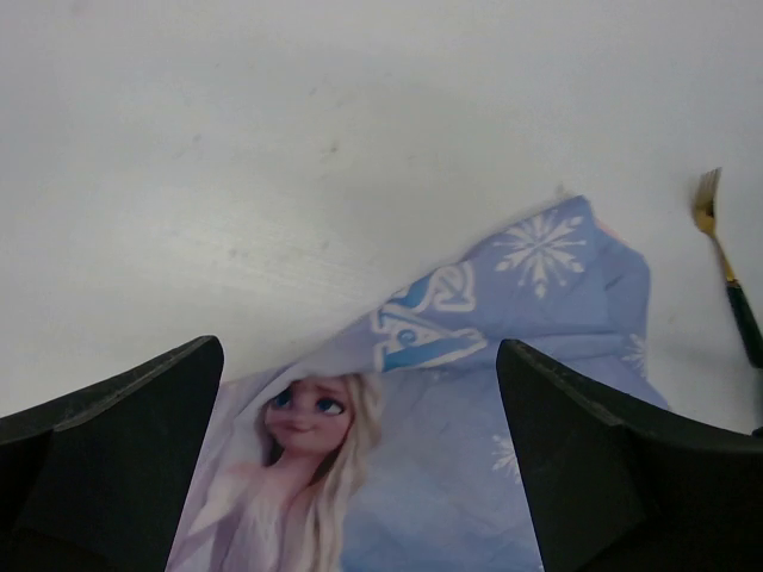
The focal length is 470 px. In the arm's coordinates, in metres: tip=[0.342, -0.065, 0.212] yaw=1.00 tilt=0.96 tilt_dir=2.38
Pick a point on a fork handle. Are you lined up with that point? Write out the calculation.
Fork handle: at (743, 312)
Going straight down, the gripper lands at: (302, 329)
Offset right in the image ~ 0.395 m
Offset up in the image ~ 0.012 m
Image right, in the arm's axes = (cos(yaw), sin(yaw)) = (cos(1.00), sin(1.00)) = (0.540, 0.841)
Image up, in the arm's axes = (-sin(yaw), cos(yaw)) = (-0.841, 0.540)
Move = offset right * image right + offset up * image up = 0.395 * (0.540, 0.841) + 0.012 * (-0.841, 0.540) = (0.203, 0.339) m
Goal = tip + move = (0.342, -0.065) + (0.203, 0.339) = (0.545, 0.274) m
Distance to move = sqrt(0.203**2 + 0.339**2) = 0.395 m
Lined up (within 0.02 m)? 0.395 >= 0.02, so no
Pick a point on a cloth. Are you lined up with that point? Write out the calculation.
Cloth: at (552, 283)
Going straight down, the gripper lands at: (302, 329)
Offset right in the image ~ 0.182 m
Offset up in the image ~ 0.035 m
Image right, in the arm's axes = (cos(yaw), sin(yaw)) = (cos(1.00), sin(1.00)) = (0.540, 0.841)
Image up, in the arm's axes = (-sin(yaw), cos(yaw)) = (-0.841, 0.540)
Move = offset right * image right + offset up * image up = 0.182 * (0.540, 0.841) + 0.035 * (-0.841, 0.540) = (0.069, 0.172) m
Goal = tip + move = (0.342, -0.065) + (0.069, 0.172) = (0.411, 0.107) m
Distance to move = sqrt(0.069**2 + 0.172**2) = 0.185 m
Lined up (within 0.02 m)? 0.185 >= 0.02, so no
